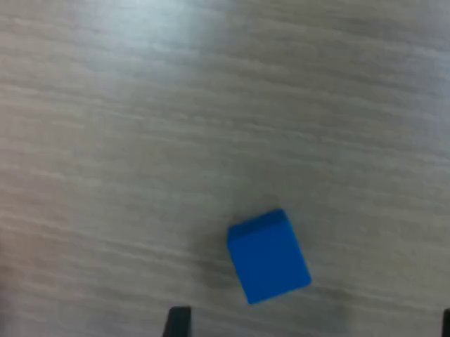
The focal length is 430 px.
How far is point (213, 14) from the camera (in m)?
0.176
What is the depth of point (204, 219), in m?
0.186
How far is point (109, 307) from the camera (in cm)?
19.2
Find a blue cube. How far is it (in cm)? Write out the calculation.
Position in the image: (268, 259)
Edges: (253, 219), (280, 293)
Size in the image = √((280 - 253)² + (293 - 219)²) = 79 px
True size ≈ 3.2 cm
Distance from the camera = focal length · true size / size in the image = 430 · 3.2 / 79 = 17.4 cm
